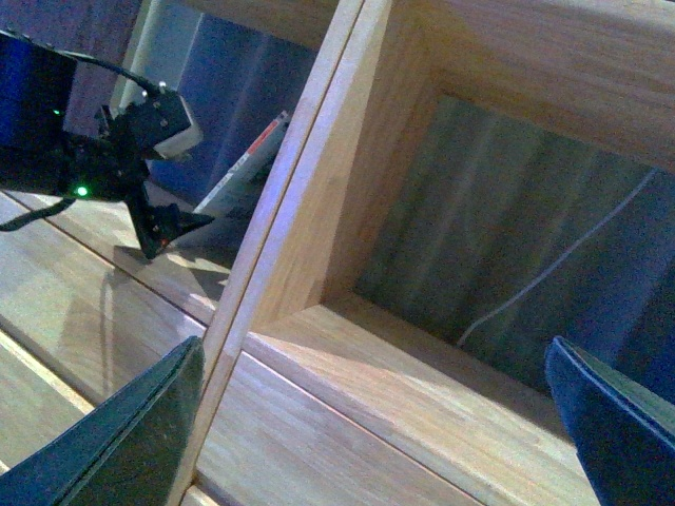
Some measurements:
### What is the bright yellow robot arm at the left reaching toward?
The arm at the left is black, not yellow, and it is reaching toward a thin, pale item leaning in the shelf compartment.

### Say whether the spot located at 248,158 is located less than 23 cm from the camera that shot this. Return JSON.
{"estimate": false}

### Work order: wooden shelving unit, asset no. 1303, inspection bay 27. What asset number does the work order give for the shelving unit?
Asset no. 1303

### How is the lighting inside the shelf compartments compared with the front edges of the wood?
Darker and more shadowed

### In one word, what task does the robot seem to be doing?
Shelving

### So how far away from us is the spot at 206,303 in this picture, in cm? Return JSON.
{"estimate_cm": 41}

